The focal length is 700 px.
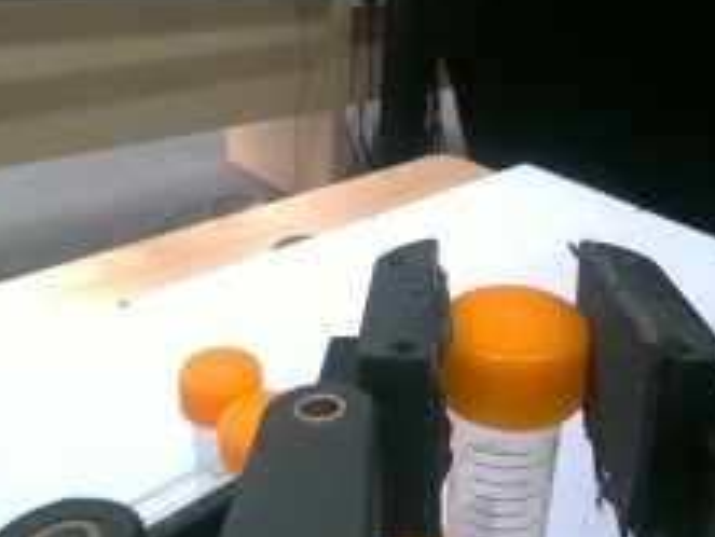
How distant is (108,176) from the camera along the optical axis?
237.9 centimetres

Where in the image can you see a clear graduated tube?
[496,528]

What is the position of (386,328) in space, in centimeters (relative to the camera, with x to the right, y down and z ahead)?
(0.4, 0.7, 8.4)

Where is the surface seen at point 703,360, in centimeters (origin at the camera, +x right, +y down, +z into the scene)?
(3.7, 1.0, 7.1)

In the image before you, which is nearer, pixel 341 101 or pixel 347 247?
pixel 347 247

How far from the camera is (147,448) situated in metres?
0.33

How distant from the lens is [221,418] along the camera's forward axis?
0.559ft

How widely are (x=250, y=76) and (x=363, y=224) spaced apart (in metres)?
1.32

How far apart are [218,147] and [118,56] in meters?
1.10

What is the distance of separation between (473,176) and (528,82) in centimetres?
83.8

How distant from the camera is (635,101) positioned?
1.23 m

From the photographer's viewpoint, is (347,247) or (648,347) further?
(347,247)

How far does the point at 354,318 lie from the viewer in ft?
1.39

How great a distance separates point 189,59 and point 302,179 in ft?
1.60

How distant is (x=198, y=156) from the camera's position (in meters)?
2.57

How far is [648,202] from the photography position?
4.137 ft

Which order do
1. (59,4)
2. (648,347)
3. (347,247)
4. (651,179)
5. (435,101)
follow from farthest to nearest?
(435,101) → (59,4) → (651,179) → (347,247) → (648,347)

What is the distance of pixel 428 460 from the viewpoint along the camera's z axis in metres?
0.08
